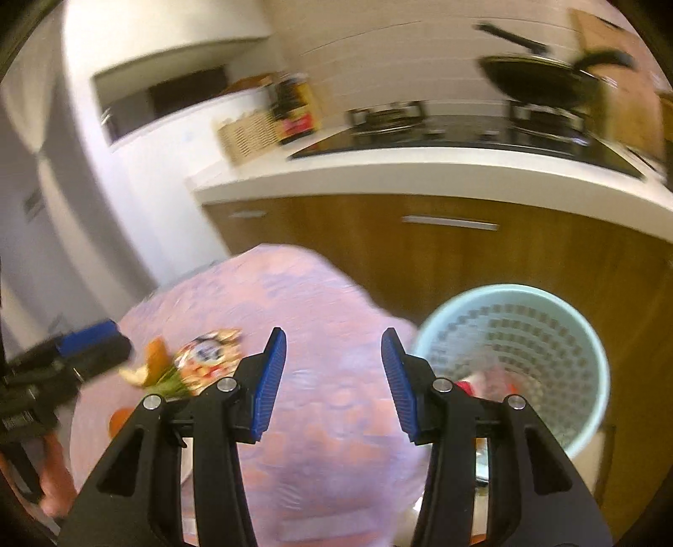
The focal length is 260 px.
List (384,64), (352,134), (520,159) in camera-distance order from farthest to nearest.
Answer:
1. (384,64)
2. (352,134)
3. (520,159)

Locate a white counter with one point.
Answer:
[421,173]

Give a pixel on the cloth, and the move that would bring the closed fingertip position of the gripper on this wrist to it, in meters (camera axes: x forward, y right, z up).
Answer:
[311, 295], offset (0.200, -0.031, 0.009)

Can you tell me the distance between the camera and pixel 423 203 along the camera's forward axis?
0.370 meters

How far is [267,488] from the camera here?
157mm

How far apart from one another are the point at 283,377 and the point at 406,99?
911mm

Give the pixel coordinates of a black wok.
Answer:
(543, 80)

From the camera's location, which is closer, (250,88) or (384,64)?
(384,64)

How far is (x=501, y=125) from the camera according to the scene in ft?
1.368

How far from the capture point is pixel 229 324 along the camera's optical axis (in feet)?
1.080

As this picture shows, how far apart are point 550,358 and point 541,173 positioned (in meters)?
0.277

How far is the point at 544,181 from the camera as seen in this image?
22.9 centimetres

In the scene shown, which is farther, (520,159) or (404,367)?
(520,159)

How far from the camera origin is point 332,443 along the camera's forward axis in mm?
183

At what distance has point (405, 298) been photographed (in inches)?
20.92

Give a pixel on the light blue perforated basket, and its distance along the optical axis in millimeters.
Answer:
[517, 333], 338 millimeters

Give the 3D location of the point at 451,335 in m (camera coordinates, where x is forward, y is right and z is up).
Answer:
(0.346, 0.170, -0.092)

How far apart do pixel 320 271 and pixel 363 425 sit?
22.3 cm

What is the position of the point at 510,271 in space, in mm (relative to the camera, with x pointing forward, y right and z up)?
(354, 287, 4)

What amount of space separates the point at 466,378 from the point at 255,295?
39.5cm

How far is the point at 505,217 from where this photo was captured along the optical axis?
30.6cm
